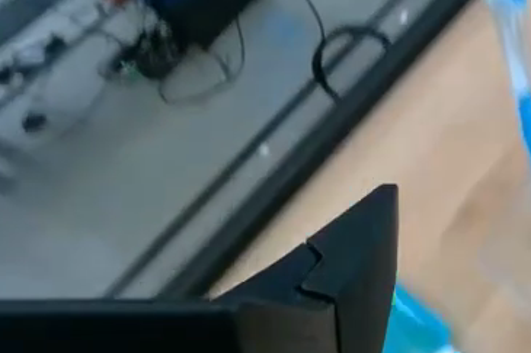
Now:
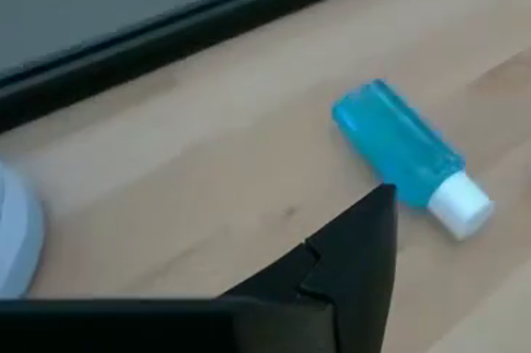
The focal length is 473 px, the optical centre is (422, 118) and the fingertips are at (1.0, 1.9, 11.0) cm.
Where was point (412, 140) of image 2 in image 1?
[408, 326]
